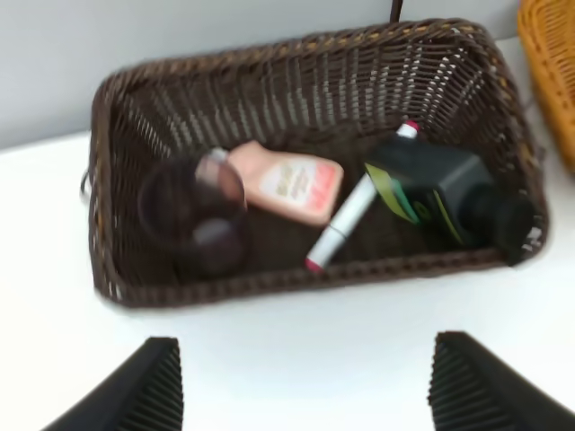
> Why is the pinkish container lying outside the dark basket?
The pinkish container is actually inside the dark basket, not outside it.
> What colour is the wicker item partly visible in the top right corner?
Orange-tan
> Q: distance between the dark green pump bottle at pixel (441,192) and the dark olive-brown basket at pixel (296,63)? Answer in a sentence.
Going straight from the dark green pump bottle at pixel (441,192) to the dark olive-brown basket at pixel (296,63) covers 15.4 centimeters.
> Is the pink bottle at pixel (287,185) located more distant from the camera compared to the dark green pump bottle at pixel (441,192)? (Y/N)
Y
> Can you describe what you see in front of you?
A dark woven basket sits on a white surface, holding a dark see-through cup, a pinkish container, a white marker with red ends and a dark bottle with a green label. Part of another woven item shows at the top right, and your two dark gripper fingers are at the bottom.
